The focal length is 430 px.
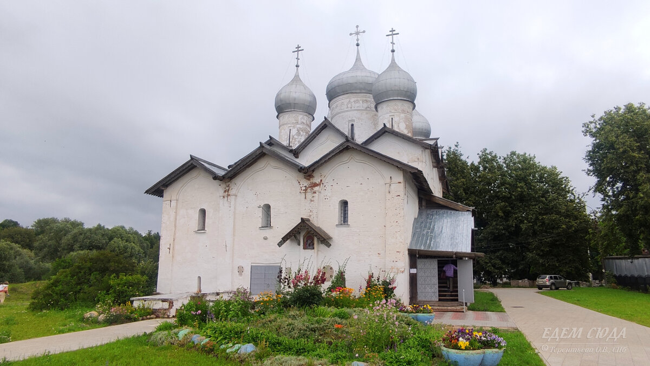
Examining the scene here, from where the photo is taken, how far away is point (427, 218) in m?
16.8

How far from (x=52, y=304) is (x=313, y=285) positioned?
9.48m

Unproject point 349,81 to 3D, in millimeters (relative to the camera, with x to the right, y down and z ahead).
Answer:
(1249, -5248, 22500)

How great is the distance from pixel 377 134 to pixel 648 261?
18441mm

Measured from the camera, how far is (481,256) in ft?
50.6

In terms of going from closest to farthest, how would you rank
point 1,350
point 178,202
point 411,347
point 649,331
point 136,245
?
point 411,347, point 1,350, point 649,331, point 178,202, point 136,245

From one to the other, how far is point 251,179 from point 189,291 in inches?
189

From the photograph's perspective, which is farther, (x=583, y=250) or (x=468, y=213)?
(x=583, y=250)

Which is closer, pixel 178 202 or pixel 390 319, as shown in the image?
pixel 390 319

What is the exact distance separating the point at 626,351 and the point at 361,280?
25.3 feet

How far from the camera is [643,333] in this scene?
370 inches

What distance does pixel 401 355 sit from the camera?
20.5 feet

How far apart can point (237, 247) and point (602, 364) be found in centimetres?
1215

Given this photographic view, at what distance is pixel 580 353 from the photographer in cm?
742

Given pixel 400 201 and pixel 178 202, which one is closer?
pixel 400 201

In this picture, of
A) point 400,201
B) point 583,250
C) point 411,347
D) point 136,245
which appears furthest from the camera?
point 136,245

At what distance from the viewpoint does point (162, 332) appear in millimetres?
8477

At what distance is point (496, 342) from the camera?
20.5 feet

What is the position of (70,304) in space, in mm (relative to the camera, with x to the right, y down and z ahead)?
(-8243, 3924, 14047)

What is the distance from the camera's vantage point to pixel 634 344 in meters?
8.26

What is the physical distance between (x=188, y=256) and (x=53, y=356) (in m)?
9.83

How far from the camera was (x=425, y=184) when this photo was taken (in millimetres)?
16094

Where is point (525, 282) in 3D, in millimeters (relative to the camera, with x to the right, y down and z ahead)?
(14874, 7347, 32188)
